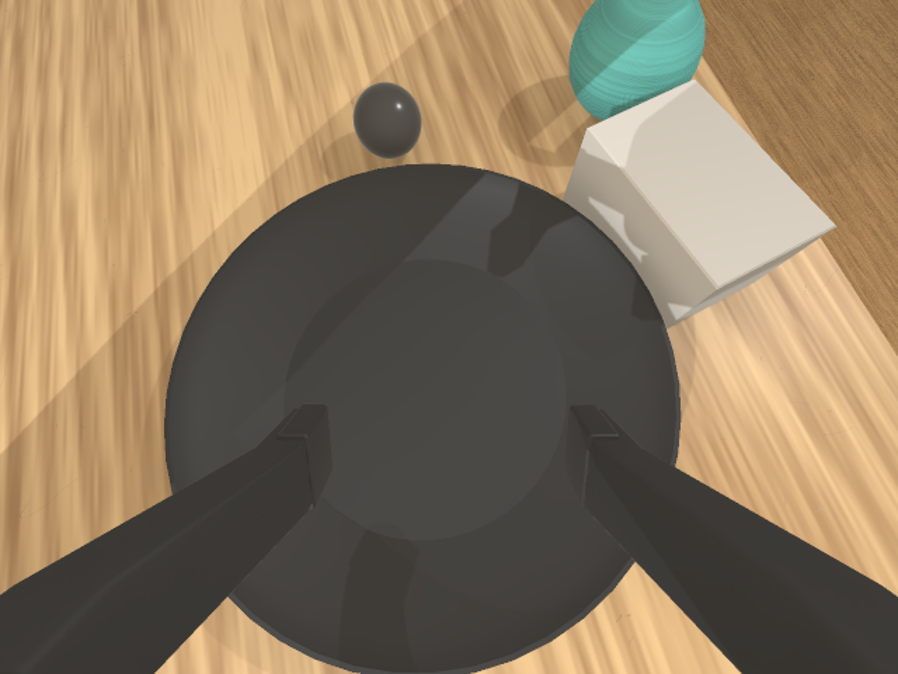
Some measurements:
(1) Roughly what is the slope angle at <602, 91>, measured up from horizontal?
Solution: 89°
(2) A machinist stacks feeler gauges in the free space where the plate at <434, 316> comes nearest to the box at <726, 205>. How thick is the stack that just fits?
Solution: 7 millimetres
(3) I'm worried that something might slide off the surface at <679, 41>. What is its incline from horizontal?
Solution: 48°
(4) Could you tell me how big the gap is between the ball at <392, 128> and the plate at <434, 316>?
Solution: 22 millimetres
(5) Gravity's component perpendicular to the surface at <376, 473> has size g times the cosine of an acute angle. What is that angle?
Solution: 0°
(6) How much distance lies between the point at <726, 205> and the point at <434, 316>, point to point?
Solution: 136 millimetres
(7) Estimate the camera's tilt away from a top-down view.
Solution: 19°
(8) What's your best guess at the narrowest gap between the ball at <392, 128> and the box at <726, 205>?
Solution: 87 millimetres
